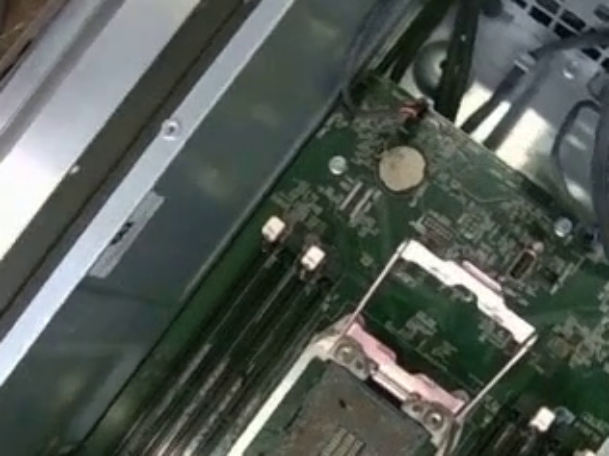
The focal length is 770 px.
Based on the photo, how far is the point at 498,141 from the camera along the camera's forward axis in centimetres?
34.8

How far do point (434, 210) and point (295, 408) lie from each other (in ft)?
0.34

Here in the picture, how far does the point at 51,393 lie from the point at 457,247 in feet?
0.57

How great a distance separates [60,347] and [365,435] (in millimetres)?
135

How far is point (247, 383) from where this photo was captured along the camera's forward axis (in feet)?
1.05

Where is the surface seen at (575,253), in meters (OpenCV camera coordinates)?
(0.117, 0.011, 0.324)

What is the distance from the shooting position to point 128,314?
278 mm

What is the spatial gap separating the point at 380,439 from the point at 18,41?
0.25 metres

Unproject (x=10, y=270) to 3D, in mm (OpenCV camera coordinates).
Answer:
(-70, 10, 187)

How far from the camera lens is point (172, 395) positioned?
327 millimetres

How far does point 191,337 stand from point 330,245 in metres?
0.07

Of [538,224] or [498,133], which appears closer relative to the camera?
[538,224]

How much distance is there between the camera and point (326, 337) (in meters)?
0.32

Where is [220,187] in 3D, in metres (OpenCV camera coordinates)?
(-0.030, -0.014, 0.280)

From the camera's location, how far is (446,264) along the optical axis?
0.28 meters

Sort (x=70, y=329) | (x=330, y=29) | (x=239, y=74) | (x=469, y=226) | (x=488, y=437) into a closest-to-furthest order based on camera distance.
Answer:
(x=239, y=74) < (x=70, y=329) < (x=330, y=29) < (x=488, y=437) < (x=469, y=226)

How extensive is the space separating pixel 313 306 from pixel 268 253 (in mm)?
30

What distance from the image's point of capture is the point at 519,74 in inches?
13.84

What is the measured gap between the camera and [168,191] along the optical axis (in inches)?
9.26

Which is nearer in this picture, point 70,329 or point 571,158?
point 70,329

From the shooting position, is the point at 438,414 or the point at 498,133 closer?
the point at 438,414

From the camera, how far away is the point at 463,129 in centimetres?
34.6

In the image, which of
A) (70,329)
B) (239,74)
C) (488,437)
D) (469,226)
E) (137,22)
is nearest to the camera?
(239,74)
